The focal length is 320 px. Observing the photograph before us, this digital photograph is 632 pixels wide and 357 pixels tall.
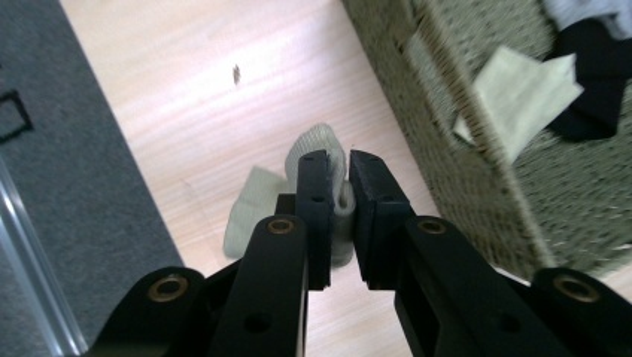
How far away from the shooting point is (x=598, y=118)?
0.881ft

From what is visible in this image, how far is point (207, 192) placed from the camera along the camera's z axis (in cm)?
28.3

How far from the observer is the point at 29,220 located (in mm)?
892

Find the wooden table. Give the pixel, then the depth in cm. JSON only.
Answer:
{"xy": [185, 95], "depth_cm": 28.0}

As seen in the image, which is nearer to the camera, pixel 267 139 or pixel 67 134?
pixel 267 139

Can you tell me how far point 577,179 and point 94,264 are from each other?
42.51 inches

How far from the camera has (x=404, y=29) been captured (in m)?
0.204

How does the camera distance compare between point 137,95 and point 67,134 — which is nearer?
point 137,95

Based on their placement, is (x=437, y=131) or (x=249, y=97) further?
(x=249, y=97)

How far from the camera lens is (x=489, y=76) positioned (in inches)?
10.52

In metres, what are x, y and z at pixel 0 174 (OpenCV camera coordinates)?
(-0.864, -0.011, 0.881)

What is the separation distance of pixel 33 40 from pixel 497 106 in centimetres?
115.2

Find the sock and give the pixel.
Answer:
[257, 203]

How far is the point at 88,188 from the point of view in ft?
2.921

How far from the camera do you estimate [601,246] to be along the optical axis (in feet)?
0.653

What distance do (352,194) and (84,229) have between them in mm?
1039

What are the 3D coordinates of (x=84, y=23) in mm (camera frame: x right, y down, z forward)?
(-200, -134, 276)

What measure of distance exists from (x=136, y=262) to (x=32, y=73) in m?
0.592

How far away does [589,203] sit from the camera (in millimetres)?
279
